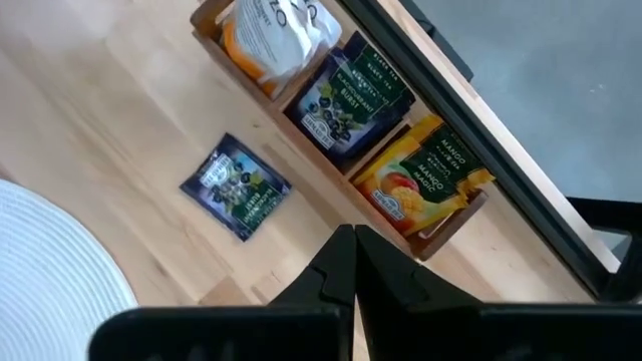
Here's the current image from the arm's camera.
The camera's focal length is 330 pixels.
<question>What depth would a depth sensor at the camera report for point [338, 237] (mm)? Format: JSON</question>
<answer>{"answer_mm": 93}</answer>
<question>Between point [7, 168] and point [542, 46], which is nearer the lens? Format: JSON</question>
<answer>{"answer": "point [7, 168]"}</answer>
<question>What is the direct line distance between point [98, 73] and point [92, 248] (mm)? Format: JSON</question>
<answer>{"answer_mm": 155}</answer>
